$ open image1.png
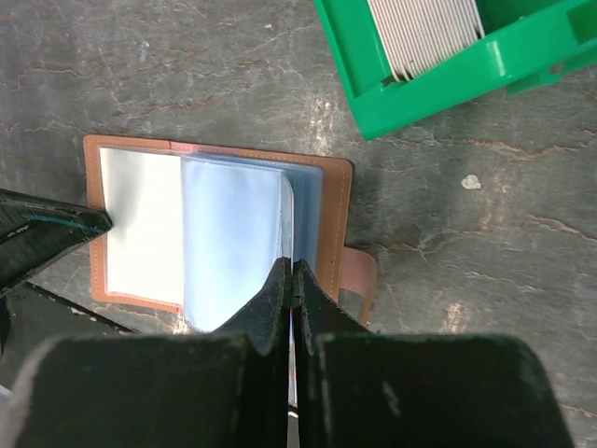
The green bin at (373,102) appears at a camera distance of 11.5 cm.
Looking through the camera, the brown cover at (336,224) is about 17.5 cm away.
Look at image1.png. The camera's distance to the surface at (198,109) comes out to 18.9 cm.
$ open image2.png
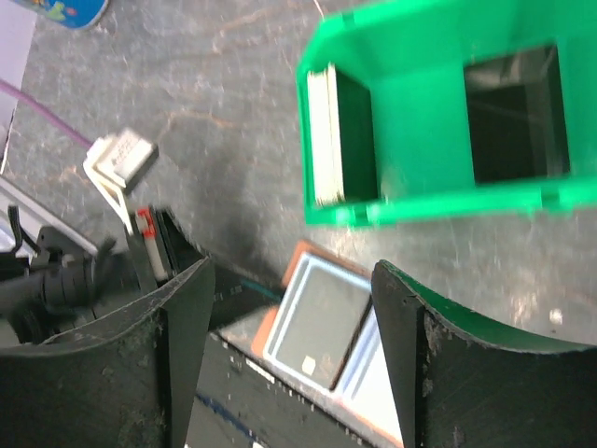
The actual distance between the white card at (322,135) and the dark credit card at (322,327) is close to 14.7 cm.
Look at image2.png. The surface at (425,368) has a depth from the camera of 9.1 cm.
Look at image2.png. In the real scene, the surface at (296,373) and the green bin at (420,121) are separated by 21.8 cm, point to point.
